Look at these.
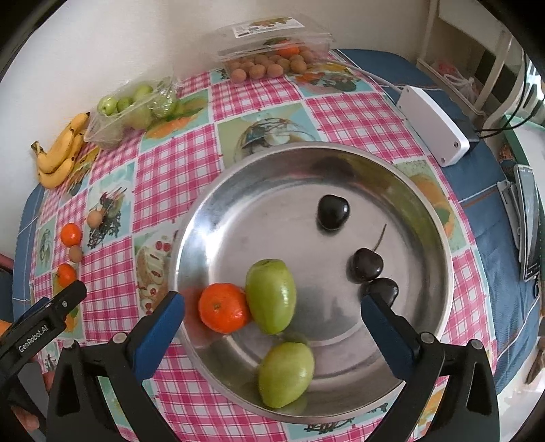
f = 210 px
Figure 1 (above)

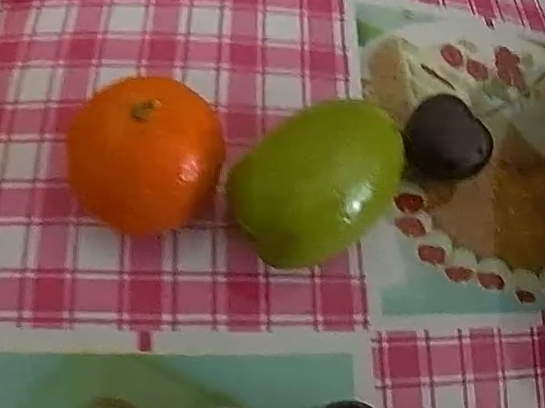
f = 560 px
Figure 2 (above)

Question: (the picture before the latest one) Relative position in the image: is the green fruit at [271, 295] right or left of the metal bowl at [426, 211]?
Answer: left

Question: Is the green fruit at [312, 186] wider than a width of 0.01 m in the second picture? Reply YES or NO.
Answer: YES

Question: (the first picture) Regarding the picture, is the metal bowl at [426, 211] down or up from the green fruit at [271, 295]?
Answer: up

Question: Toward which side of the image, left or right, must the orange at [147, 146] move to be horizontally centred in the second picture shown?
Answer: right

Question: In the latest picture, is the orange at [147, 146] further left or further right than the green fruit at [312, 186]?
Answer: left

